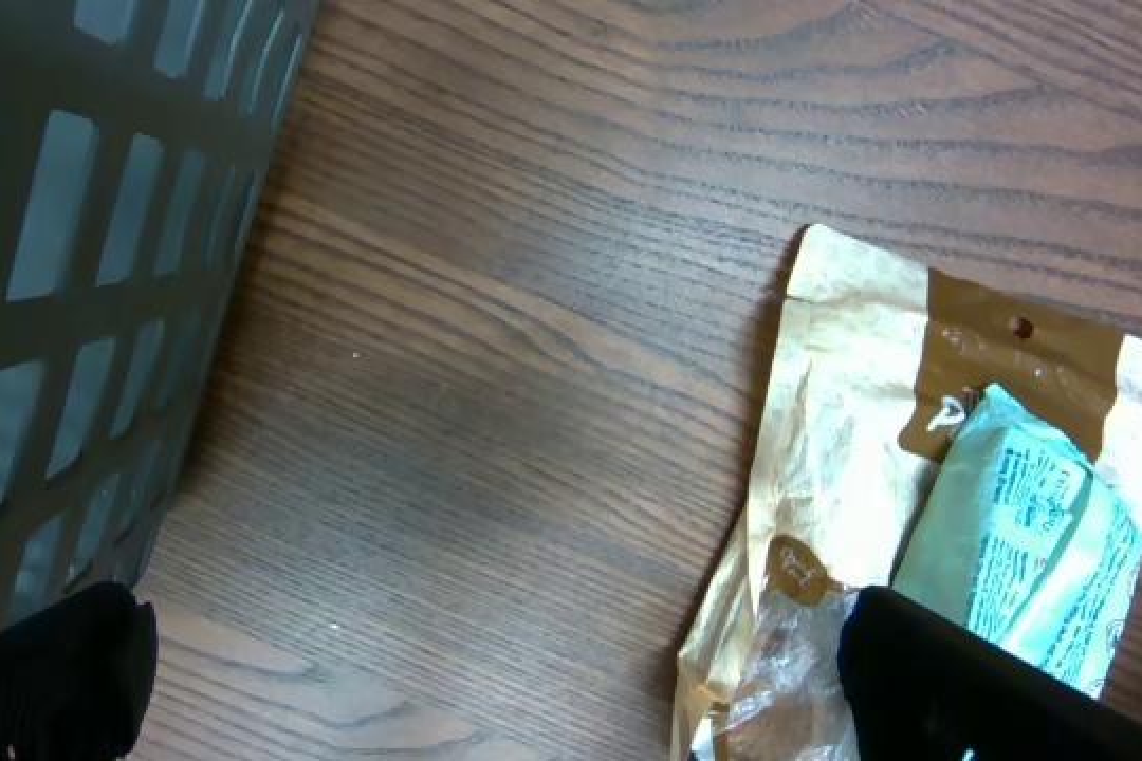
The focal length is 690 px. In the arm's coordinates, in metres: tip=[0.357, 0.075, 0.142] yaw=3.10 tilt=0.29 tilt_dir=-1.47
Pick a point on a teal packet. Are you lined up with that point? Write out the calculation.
Teal packet: at (1024, 552)
Spot straight below the gripper: (491, 409)
Gap right in the picture ≈ 0.151 m
Gap up in the picture ≈ -0.029 m
Picture right, in the arm's axes = (cos(yaw), sin(yaw)) = (cos(3.10), sin(3.10)) = (-0.999, 0.042)
Picture up, in the arm's axes = (-sin(yaw), cos(yaw)) = (-0.042, -0.999)
Move = gap right × picture right + gap up × picture up = 0.151 × (-0.999, 0.042) + (-0.029) × (-0.042, -0.999) = (-0.150, 0.035) m
New position = tip + move = (0.357, 0.075) + (-0.150, 0.035) = (0.207, 0.110) m
Length of the move = √((-0.150)² + 0.035²) = 0.154 m
Lined up (within 0.02 m)? 0.154 ≥ 0.02, so no
